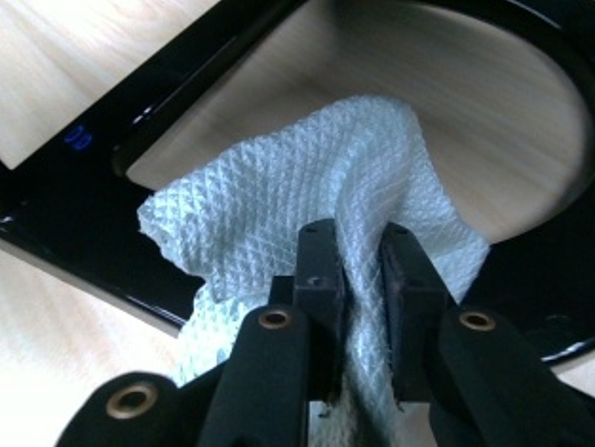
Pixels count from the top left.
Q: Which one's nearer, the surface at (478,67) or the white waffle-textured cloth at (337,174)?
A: Pretty sure it's the white waffle-textured cloth at (337,174).
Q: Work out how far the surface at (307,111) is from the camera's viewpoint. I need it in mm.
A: Approximately 189 mm.
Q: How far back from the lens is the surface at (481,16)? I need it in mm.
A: It's roughly 226 mm from the lens.
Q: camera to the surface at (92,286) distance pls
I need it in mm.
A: Somewhere near 135 mm.
